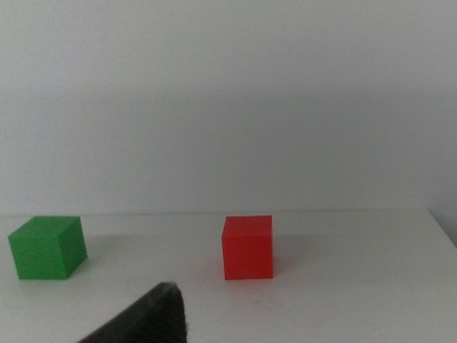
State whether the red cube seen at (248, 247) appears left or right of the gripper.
left
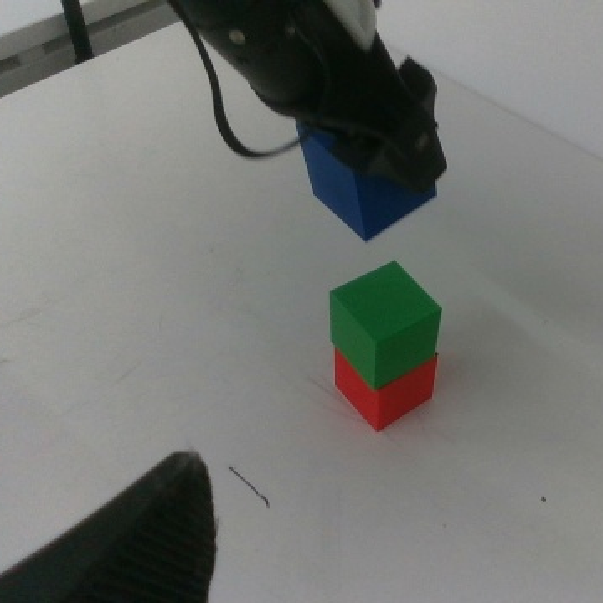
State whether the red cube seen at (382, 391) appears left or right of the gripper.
left
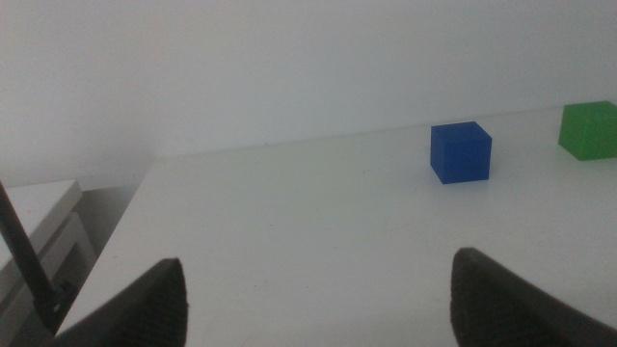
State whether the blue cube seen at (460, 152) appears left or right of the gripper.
right
